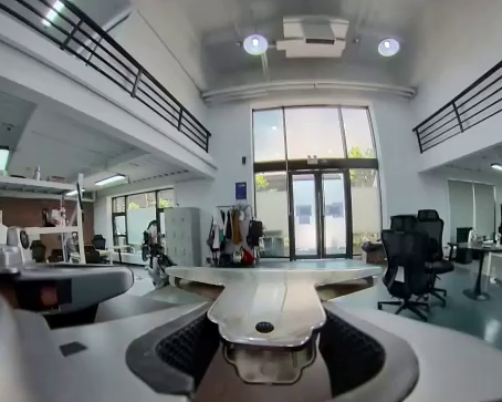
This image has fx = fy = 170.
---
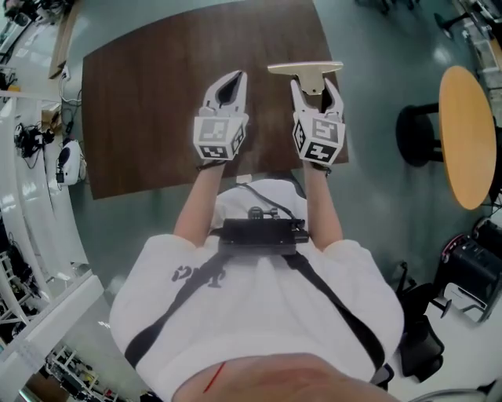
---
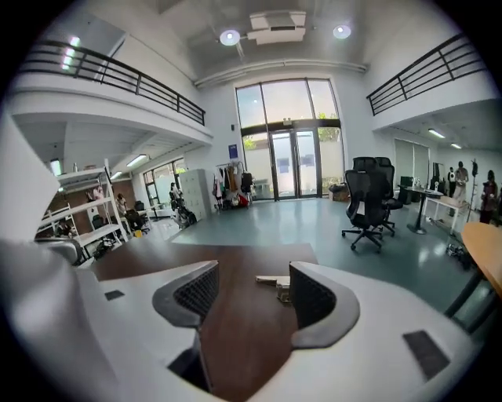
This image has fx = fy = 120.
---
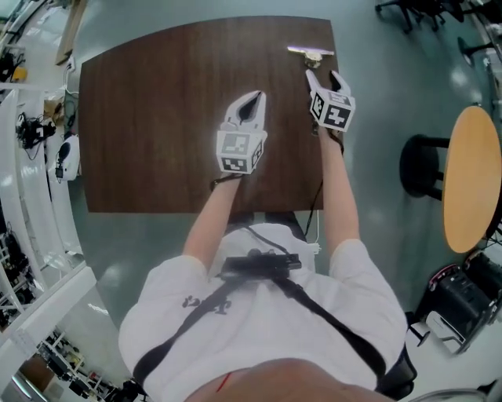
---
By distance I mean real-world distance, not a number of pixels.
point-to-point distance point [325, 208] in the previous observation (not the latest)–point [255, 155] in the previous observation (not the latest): 279 cm
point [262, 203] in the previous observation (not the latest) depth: 421 cm
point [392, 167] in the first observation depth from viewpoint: 358 cm
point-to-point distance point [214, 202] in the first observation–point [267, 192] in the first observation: 144 cm
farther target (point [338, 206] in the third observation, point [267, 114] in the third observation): Point [267, 114] in the third observation
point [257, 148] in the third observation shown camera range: 386 cm
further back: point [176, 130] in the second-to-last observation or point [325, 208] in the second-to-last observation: Point [325, 208] in the second-to-last observation
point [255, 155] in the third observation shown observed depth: 393 cm
